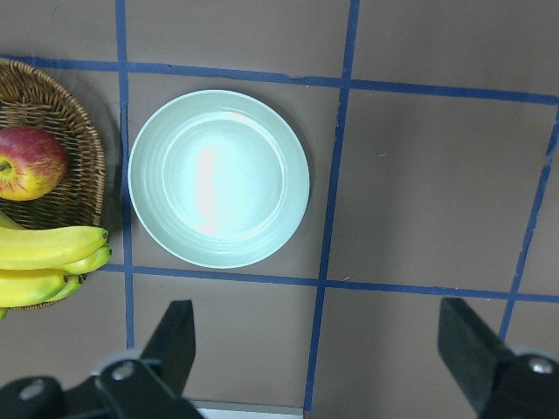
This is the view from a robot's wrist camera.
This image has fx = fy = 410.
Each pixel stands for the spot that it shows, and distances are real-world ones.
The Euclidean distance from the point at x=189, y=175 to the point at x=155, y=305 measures 7 in.
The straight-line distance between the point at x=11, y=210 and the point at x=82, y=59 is 8 in.
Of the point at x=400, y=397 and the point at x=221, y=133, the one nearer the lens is the point at x=221, y=133.
